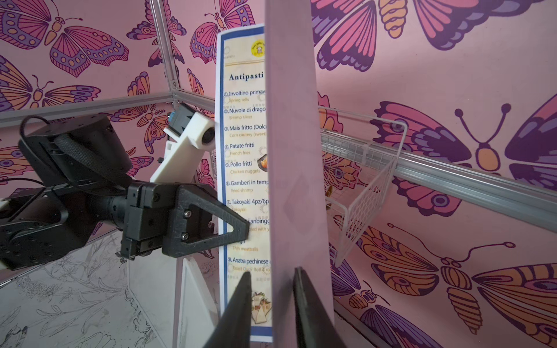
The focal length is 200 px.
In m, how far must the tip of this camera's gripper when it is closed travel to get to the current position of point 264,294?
0.101

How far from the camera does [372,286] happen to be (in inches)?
16.90

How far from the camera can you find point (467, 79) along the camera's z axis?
236 mm

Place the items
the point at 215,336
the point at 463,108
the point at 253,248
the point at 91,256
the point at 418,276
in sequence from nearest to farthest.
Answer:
1. the point at 215,336
2. the point at 253,248
3. the point at 463,108
4. the point at 418,276
5. the point at 91,256

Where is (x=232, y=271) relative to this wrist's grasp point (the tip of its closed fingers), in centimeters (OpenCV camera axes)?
(-4.0, 4.0, 9.4)

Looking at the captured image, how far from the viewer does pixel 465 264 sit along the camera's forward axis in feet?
0.976

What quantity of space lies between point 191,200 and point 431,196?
341 millimetres

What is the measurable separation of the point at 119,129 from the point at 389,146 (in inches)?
32.35

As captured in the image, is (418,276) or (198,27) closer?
(418,276)

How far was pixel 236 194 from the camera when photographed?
0.194m

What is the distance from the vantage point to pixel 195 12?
546 mm

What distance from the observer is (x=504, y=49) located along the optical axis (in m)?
0.211

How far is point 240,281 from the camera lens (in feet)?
0.278

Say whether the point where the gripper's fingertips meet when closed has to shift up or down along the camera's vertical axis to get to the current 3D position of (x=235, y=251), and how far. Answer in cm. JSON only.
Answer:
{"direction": "down", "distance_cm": 2.3}

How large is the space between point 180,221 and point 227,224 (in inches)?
1.77

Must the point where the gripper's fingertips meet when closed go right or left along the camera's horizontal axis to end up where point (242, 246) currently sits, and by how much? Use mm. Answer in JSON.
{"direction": "left", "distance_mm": 31}

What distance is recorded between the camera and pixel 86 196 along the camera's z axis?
0.719 feet

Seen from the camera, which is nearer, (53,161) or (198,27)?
(53,161)

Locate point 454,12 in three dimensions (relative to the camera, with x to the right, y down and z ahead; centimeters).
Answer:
(21.0, -17.0, 22.6)

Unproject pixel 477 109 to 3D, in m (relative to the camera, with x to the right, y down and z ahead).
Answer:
(0.249, -0.070, 0.239)

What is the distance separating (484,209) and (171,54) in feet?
2.939

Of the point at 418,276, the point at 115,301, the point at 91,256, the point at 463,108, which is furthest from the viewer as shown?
the point at 91,256

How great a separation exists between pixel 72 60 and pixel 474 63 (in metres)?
0.888

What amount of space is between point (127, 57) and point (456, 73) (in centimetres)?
84.2

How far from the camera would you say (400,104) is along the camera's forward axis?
0.952ft

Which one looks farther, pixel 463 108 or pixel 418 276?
pixel 418 276

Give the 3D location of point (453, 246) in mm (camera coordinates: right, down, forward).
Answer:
(277, 109, 301)
